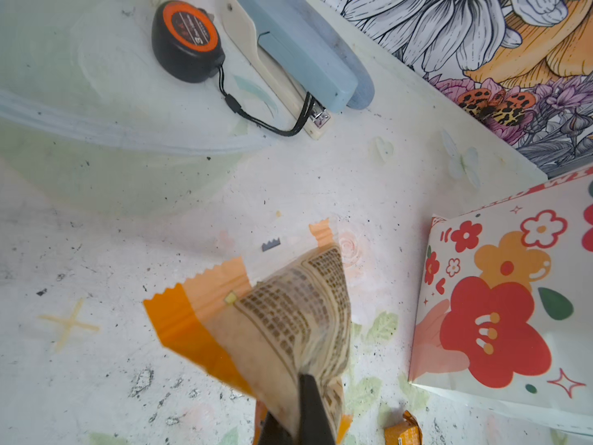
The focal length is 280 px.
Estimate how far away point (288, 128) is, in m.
0.30
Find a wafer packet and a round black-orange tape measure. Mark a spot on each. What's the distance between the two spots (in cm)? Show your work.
Wafer packet: pixel (280, 318), depth ≈ 8.7 cm
Round black-orange tape measure: pixel (184, 35), depth ≈ 22.8 cm
Gap across the image ≈ 19.9 cm
Depth gap = 22.8 - 8.7 = 14.1 cm
Straight-line distance = √(gap across the image² + depth gap²) = √(19.9² + 14.1²) = 24.4 cm
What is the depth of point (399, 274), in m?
0.34
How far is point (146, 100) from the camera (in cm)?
23.8
